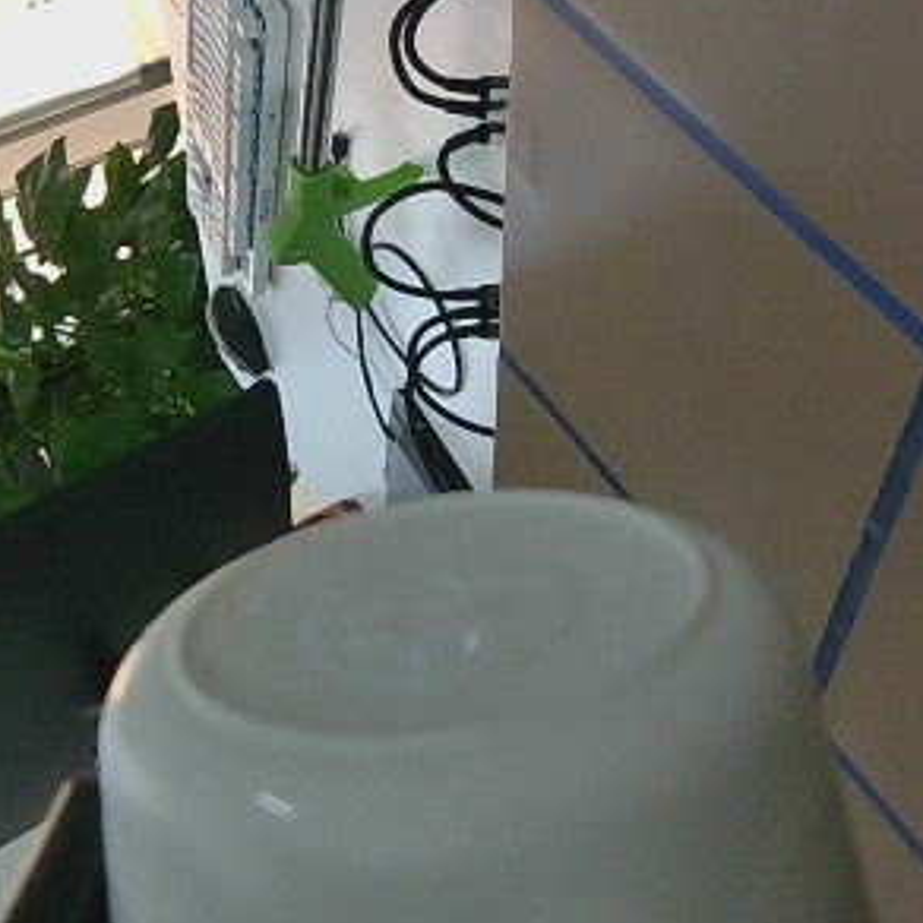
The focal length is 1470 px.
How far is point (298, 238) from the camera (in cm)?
91.5
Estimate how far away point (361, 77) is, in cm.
98.0
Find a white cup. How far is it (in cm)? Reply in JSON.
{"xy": [469, 772], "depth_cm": 10.6}
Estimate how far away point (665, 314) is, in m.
0.597
